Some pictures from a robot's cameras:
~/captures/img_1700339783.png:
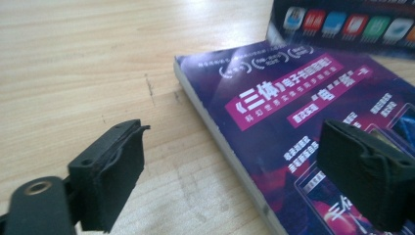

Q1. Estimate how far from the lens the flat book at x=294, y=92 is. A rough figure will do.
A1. It's 0.17 meters away.

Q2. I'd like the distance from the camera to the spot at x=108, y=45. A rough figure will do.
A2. I'd say 0.23 meters.

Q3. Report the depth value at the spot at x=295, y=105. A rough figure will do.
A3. Depth: 0.16 meters.

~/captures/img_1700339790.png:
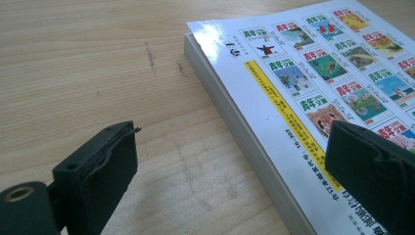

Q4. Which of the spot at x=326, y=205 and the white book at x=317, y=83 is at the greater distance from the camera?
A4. I'd go with the white book at x=317, y=83.

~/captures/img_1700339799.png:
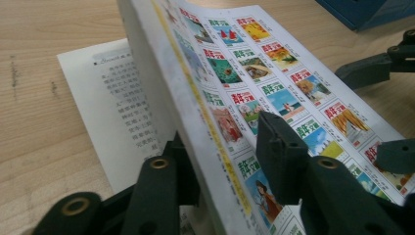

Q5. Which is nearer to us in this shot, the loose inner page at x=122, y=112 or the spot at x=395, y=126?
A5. The loose inner page at x=122, y=112 is closer to the camera.

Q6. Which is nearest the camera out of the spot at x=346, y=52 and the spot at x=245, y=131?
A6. Looks like the spot at x=245, y=131.

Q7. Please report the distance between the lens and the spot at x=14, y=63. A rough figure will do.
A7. It's roughly 0.15 meters from the lens.

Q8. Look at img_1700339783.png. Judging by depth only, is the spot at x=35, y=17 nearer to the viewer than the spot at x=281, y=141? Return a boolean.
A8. false

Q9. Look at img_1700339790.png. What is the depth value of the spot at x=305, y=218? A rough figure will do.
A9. Looks like 0.10 meters.

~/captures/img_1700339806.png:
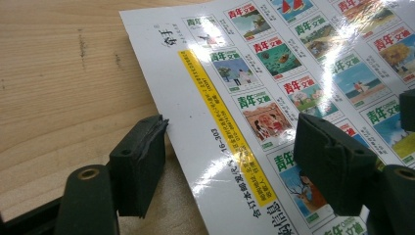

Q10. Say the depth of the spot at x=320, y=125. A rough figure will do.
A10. Close to 0.08 meters.

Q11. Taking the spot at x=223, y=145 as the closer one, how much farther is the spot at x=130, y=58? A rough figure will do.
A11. The spot at x=130, y=58 sits 0.06 meters further back.

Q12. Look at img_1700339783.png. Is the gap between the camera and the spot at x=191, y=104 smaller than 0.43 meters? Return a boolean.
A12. true

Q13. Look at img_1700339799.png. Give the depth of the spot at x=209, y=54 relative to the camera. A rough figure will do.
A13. It's 0.16 meters away.

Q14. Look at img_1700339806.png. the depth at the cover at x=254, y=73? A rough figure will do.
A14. Maybe 0.12 meters.

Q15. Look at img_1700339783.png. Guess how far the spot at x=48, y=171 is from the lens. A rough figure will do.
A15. Around 0.14 meters.

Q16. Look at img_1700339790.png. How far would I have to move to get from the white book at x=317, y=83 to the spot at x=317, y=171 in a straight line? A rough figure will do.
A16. Approximately 0.07 meters.

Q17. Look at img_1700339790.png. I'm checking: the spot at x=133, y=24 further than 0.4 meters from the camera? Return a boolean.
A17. false

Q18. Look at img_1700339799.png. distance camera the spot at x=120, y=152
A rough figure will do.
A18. Estimated at 0.13 meters.

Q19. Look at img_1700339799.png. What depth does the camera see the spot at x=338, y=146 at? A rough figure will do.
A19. It's 0.14 meters away.

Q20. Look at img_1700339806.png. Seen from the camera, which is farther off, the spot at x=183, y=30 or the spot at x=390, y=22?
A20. The spot at x=390, y=22 is the more distant one.

